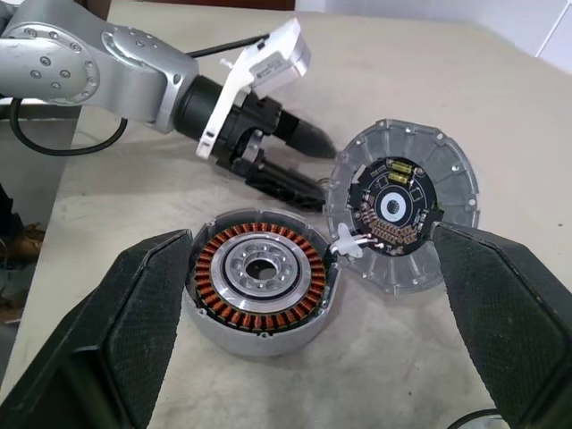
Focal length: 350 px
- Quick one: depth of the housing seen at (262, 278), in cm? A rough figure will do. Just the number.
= 20
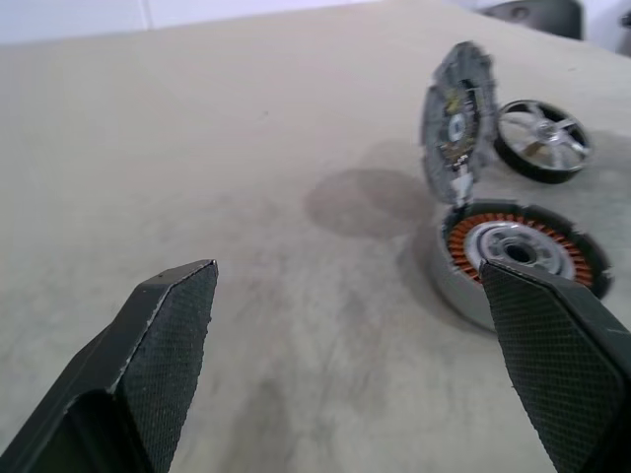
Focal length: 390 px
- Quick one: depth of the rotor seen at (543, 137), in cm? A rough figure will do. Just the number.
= 31
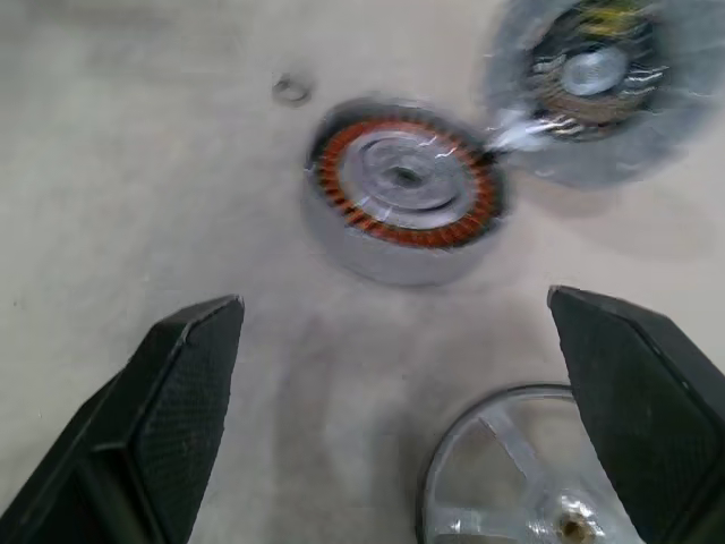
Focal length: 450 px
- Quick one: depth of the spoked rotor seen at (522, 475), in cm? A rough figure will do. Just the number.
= 14
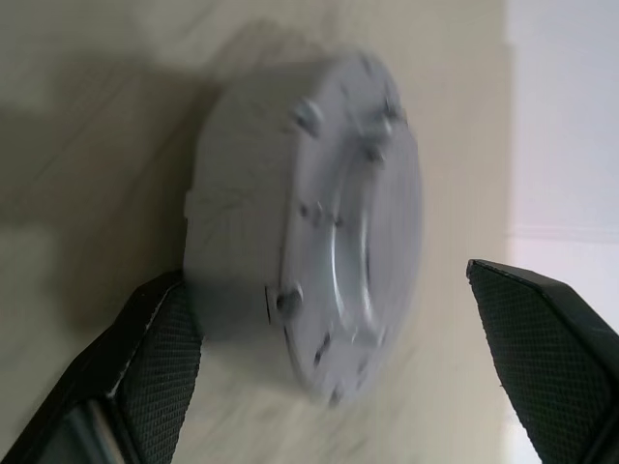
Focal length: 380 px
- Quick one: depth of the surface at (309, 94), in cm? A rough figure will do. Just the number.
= 7
